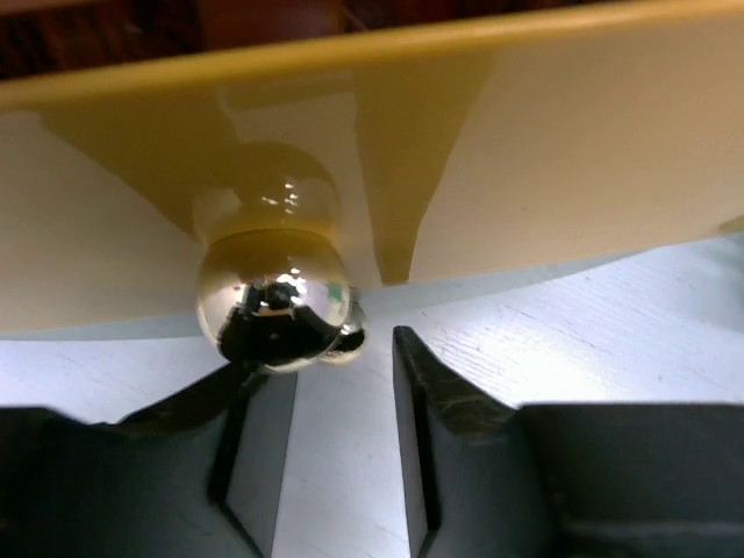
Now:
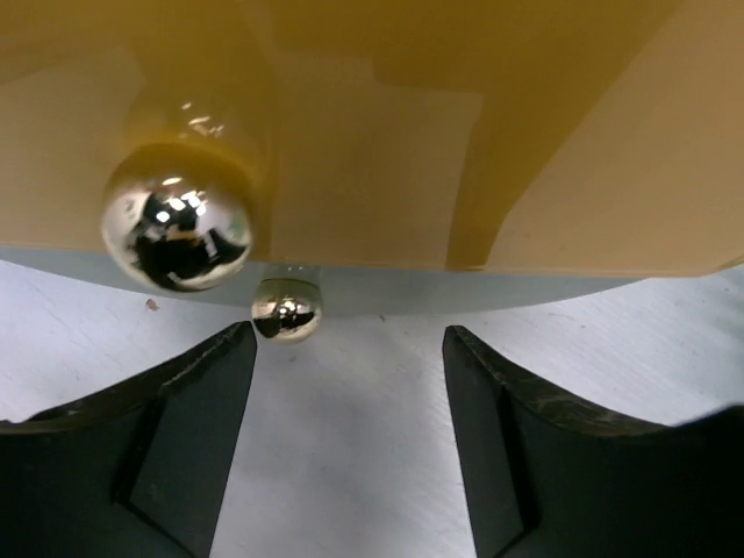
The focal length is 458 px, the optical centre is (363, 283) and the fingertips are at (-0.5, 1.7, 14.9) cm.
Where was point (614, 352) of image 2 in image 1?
[620, 298]
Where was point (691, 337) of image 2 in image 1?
[686, 272]
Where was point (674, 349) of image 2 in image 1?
[673, 285]
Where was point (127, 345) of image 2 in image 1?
[149, 373]
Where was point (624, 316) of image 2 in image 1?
[625, 263]
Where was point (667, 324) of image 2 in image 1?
[664, 264]
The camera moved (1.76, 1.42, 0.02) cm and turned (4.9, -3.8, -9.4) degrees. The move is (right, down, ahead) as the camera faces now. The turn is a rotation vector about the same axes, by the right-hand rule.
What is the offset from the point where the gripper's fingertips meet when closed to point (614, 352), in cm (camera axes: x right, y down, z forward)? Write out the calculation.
Same point in image 1: (620, 298)
Lens distortion: small
Without the rotation = (620, 298) rotated by (-4.9, 3.8, 9.4) degrees = (655, 385)
Parallax in x = 655 - 614 = 41 px
Pixels from centre = 655 - 363 = 292 px
Depth = (focal length × move right - pixels from centre × move ahead) / parallax = (458 × 1.76 - 292 × 0.02) / 41 = (806.08 - 5.84) / 41 = 800.24 / 41 = 19.5 cm
Right of the camera = (x - centre x) × depth / focal length = (614 - 363) × 19.5 / 458 = 10.7 cm
Down from the camera = (y - centre y) × depth / focal length = (352 - 283) × 19.5 / 458 = 2.9 cm
Offset = (right, down, depth) - fingertips = (10.7, 2.9, 19.5) - (-0.5, 1.7, 14.9) = (11.2, 1.2, 4.6) cm
Between the fingers? no
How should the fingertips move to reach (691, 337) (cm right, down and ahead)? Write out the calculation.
Same point in image 1: (686, 272)
Lens distortion: small
Without the rotation = (686, 272) rotated by (-4.9, 3.8, 9.4) degrees = (730, 370)
Parallax in x = 730 - 691 = 39 px
Pixels from centre = 730 - 363 = 367 px
Depth = (focal length × move right - pixels from centre × move ahead) / parallax = (458 × 1.76 - 367 × 0.02) / 39 = (806.08 - 7.34) / 39 = 798.74 / 39 = 20.5 cm
Right of the camera ≈ 14.9 cm
Down from the camera ≈ 2.5 cm
Offset = (right, down, depth) - fingertips = (14.9, 2.5, 20.5) - (-0.5, 1.7, 14.9) = (15.4, 0.8, 5.6) cm
Between the fingers? no
